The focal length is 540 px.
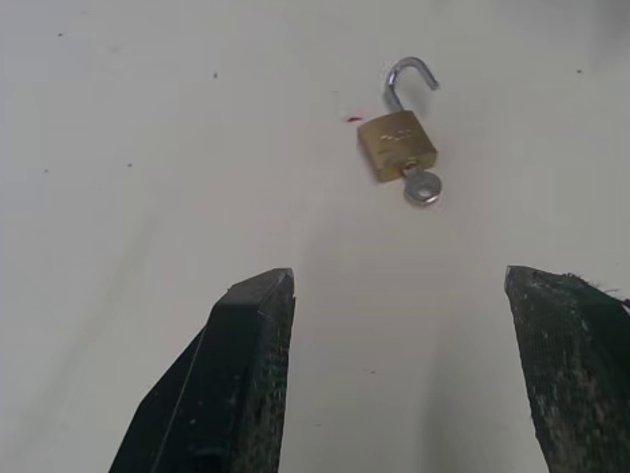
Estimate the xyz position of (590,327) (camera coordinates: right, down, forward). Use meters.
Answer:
(0.037, 0.012, 0.070)

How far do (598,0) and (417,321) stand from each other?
0.19 m

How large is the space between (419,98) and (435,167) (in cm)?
3.7

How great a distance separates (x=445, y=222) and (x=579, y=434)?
0.393ft

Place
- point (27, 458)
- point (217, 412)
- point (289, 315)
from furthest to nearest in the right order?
point (27, 458), point (289, 315), point (217, 412)

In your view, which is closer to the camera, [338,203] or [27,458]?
[27,458]

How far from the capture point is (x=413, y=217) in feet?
0.62

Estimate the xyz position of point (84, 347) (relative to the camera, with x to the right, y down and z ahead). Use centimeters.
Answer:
(-7.5, 3.6, 17.9)

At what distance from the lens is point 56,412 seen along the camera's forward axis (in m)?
0.17

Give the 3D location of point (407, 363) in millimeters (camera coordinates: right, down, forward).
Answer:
(27, 38, 156)

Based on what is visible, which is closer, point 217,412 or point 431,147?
point 217,412

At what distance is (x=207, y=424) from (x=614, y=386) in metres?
0.05

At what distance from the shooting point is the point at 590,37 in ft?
0.74

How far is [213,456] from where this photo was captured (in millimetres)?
59

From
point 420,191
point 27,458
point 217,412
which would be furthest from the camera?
point 420,191

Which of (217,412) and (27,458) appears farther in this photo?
(27,458)

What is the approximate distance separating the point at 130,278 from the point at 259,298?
12.2 cm

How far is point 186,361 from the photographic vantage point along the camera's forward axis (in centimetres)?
7.5

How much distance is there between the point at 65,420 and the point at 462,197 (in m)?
0.15

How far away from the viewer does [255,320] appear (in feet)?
0.25

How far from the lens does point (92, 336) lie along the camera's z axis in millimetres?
181

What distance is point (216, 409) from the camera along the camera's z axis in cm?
6.3

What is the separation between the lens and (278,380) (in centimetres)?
8.1
